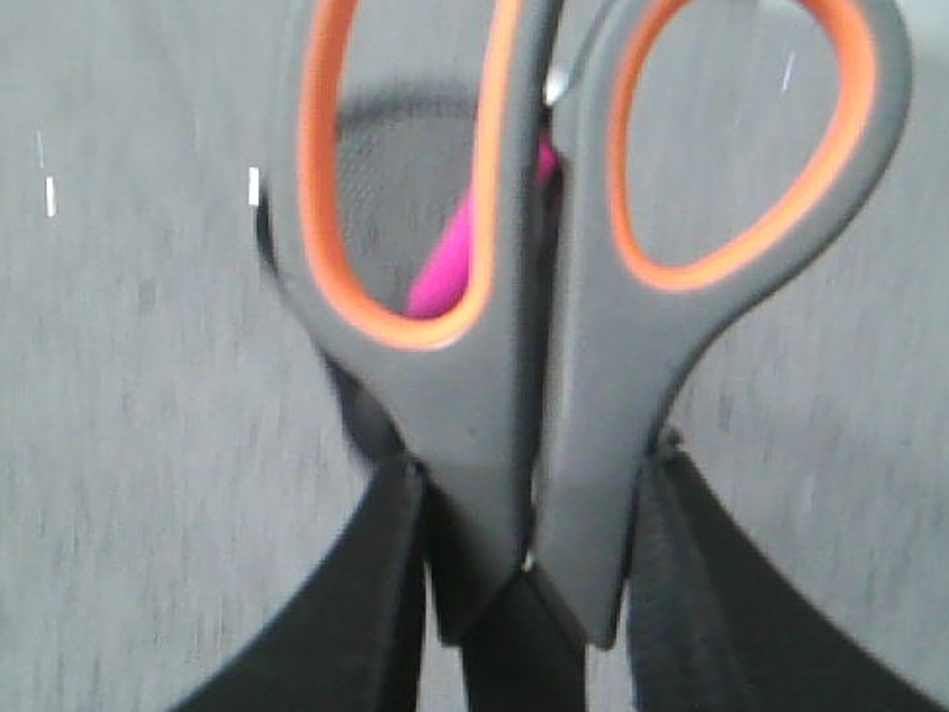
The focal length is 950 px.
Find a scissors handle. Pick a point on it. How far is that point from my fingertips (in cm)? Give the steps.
Where the fingertips would meet: at (540, 530), depth: about 11.7 cm
Scissors handle: at (456, 374), depth: about 11.8 cm
Ahead = object depth - fingertip depth = 11.8 - 11.7 = 0.1 cm
Right of the fingertips: about -1.0 cm
Down from the fingertips: about -1.9 cm
Straight-line distance = sqrt(ahead^2 + right^2 + down^2) = sqrt(0.1^2 + (-1.0)^2 + (-1.9)^2) = 2.1 cm
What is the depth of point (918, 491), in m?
0.31
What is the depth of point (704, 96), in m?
0.46
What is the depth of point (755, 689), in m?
0.07
